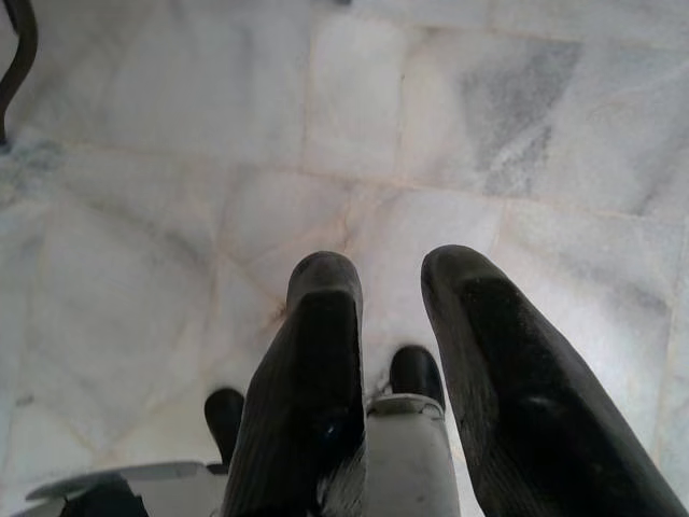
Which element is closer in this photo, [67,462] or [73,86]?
[67,462]

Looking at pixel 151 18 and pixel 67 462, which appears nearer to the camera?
pixel 67 462

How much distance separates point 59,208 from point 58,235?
0.047m

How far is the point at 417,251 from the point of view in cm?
65.1

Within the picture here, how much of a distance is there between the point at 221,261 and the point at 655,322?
643 millimetres

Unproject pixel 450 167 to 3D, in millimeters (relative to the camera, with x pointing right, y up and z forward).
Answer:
(157, 131, 655)

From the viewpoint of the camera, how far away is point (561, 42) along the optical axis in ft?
2.151

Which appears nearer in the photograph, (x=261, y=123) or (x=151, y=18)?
(x=261, y=123)

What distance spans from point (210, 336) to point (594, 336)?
0.569 m

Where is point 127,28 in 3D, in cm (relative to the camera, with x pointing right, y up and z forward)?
(-41.6, 42.9, 82.0)

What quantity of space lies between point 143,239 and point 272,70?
0.343 metres

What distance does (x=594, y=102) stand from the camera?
64.5 centimetres

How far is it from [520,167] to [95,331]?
0.712m

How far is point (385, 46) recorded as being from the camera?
679mm

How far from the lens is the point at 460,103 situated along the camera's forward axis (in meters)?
0.662

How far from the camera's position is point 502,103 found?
0.656 meters

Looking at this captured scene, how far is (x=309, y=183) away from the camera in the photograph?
26.54 inches

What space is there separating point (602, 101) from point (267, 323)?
1.976 feet

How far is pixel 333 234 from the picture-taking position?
66.5 centimetres

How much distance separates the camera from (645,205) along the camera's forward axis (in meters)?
0.628

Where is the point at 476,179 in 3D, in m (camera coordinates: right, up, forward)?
(0.195, 0.112, 0.651)
